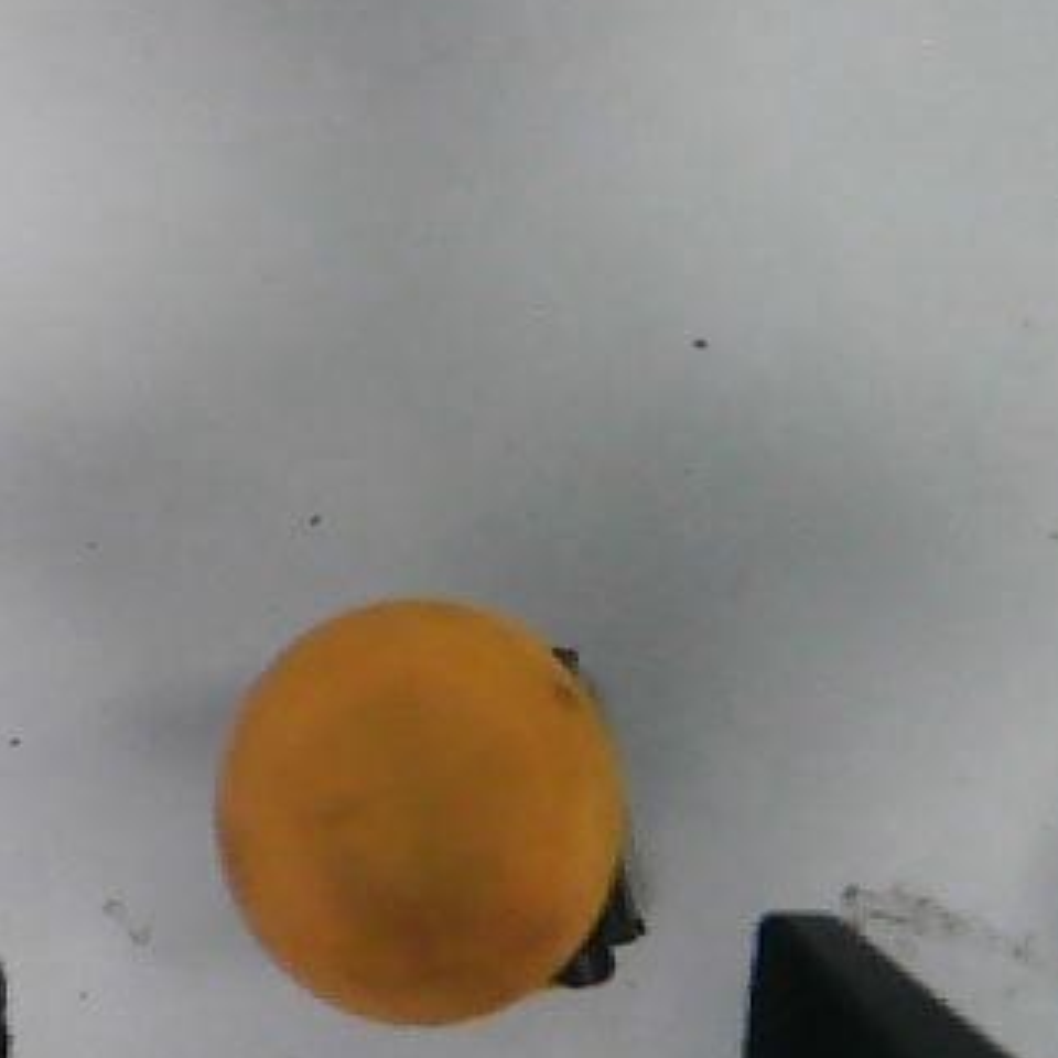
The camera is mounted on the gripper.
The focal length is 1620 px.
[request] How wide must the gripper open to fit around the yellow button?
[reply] It measures about 39mm.
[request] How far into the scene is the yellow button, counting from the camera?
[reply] I'd say 145mm.
